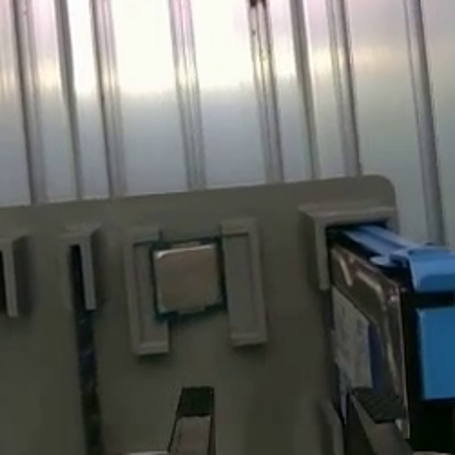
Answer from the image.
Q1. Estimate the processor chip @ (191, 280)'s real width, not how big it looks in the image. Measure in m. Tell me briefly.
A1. For the processor chip @ (191, 280), the width is 0.032m.

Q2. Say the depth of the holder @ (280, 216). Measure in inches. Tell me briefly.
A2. The holder @ (280, 216) has a depth from the camera of 14.1in.

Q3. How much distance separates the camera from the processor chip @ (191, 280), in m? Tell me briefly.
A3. The processor chip @ (191, 280) has a depth from the camera of 0.347m.

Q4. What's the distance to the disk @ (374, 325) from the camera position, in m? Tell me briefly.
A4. The distance from the camera to the disk @ (374, 325) is 0.242m.

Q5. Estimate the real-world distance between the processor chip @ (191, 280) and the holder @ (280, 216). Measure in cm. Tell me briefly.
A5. Taking depth into account, the processor chip @ (191, 280) and the holder @ (280, 216) are 5.4cm apart.

